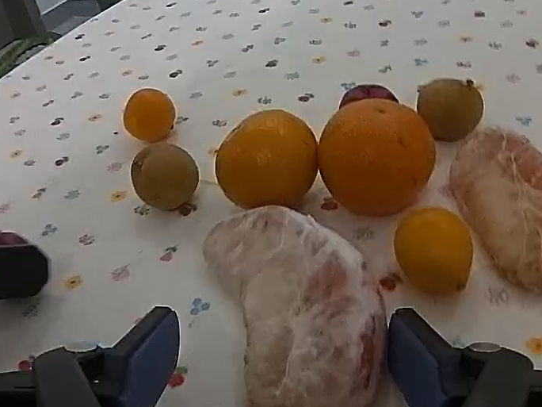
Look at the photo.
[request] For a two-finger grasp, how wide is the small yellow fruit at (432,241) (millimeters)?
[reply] 24 mm
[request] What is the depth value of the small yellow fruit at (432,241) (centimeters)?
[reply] 17.4 cm
